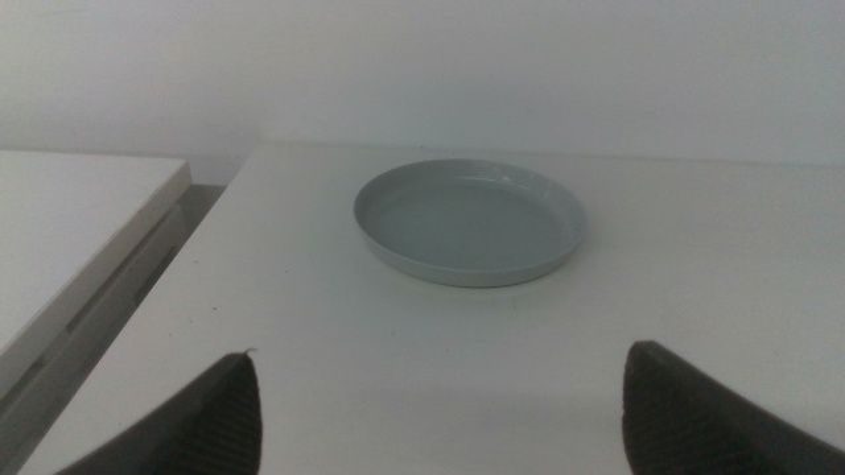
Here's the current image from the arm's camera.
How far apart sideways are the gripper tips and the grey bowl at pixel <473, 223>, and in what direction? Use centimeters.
3.8 centimeters to the right

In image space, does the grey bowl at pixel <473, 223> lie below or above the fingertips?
above

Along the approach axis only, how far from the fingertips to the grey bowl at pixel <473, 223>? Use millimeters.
353 millimeters

